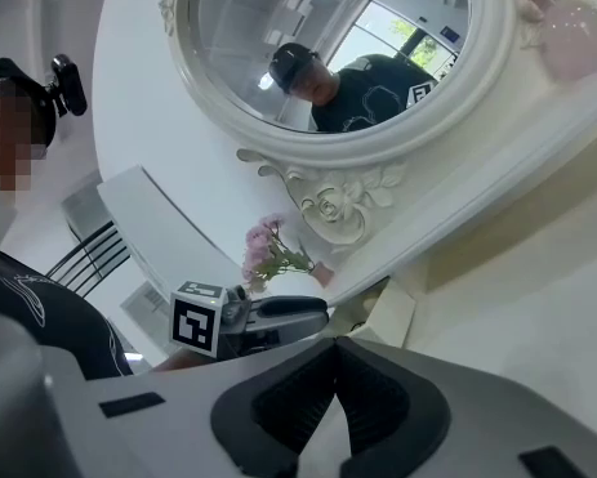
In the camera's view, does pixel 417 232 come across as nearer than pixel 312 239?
Yes

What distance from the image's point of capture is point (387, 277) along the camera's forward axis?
0.245 m

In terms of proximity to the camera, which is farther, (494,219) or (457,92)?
(494,219)

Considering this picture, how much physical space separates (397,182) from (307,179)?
0.521 ft

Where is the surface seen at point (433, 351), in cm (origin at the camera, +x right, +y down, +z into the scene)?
(13.9, 12.1, 15.8)

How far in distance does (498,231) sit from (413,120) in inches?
7.17

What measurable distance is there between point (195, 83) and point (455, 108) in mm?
483

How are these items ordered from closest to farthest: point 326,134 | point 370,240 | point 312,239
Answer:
point 326,134 < point 370,240 < point 312,239

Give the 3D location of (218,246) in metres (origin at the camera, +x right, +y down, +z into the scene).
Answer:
(-0.346, 0.032, 0.840)

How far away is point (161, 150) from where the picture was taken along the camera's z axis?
26.62 inches

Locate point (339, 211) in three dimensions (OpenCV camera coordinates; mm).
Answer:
(70, -47, 329)

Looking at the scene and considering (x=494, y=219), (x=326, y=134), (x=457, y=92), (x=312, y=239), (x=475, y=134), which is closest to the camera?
(x=457, y=92)

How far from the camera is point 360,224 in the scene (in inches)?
13.37

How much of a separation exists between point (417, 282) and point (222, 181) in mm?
541

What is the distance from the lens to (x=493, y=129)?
0.483 ft

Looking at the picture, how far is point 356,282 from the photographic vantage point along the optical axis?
25.2 centimetres

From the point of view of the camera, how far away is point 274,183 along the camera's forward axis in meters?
0.419

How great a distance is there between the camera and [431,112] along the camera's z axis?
0.176 metres

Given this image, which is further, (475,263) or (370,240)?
(370,240)

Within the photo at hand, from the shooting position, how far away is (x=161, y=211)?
0.836 meters

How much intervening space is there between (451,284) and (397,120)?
22.6 cm

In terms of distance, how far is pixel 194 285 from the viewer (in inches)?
9.98

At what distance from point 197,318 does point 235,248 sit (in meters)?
0.562
